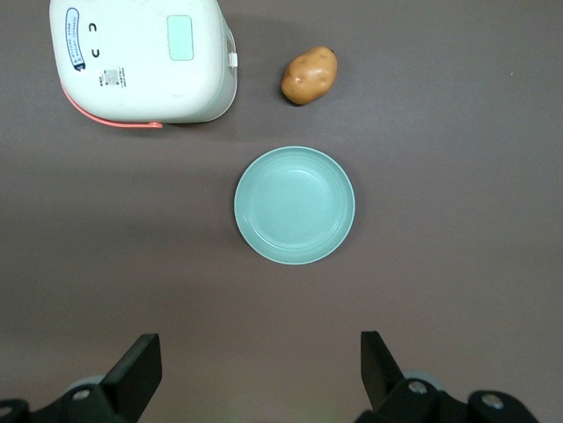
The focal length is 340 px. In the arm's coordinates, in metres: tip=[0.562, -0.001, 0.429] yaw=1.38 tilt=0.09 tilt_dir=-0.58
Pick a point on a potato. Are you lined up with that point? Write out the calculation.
Potato: pixel (310, 75)
Where the gripper would land: (288, 191)
Error right in the picture: about 0.035 m
Error up in the picture: about 0.174 m
Picture right, in the arm's axes = (cos(yaw), sin(yaw)) = (cos(1.38), sin(1.38)) = (0.190, 0.982)
Picture up, in the arm's axes = (-sin(yaw), cos(yaw)) = (-0.982, 0.190)
Move = error right * picture right + error up * picture up = 0.035 * (0.190, 0.982) + 0.174 * (-0.982, 0.190) = (-0.164, 0.067) m
New position = tip + move = (0.562, -0.001) + (-0.164, 0.067) = (0.398, 0.066) m
Length of the move = sqrt((-0.164)^2 + 0.067^2) = 0.177 m
Lined up (within 0.02 m)? 0.177 >= 0.02, so no
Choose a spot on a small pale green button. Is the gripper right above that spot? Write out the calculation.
Small pale green button: pixel (180, 35)
Where the gripper would land: (288, 191)
Error right in the picture: about -0.106 m
Error up in the picture: about 0.194 m
Picture right, in the arm's axes = (cos(yaw), sin(yaw)) = (cos(1.38), sin(1.38)) = (0.190, 0.982)
Picture up, in the arm's axes = (-sin(yaw), cos(yaw)) = (-0.982, 0.190)
Move = error right * picture right + error up * picture up = -0.106 * (0.190, 0.982) + 0.194 * (-0.982, 0.190) = (-0.211, -0.067) m
New position = tip + move = (0.562, -0.001) + (-0.211, -0.067) = (0.351, -0.068) m
Length of the move = sqrt((-0.211)^2 + (-0.067)^2) = 0.221 m
Lined up (within 0.02 m)? 0.221 >= 0.02, so no
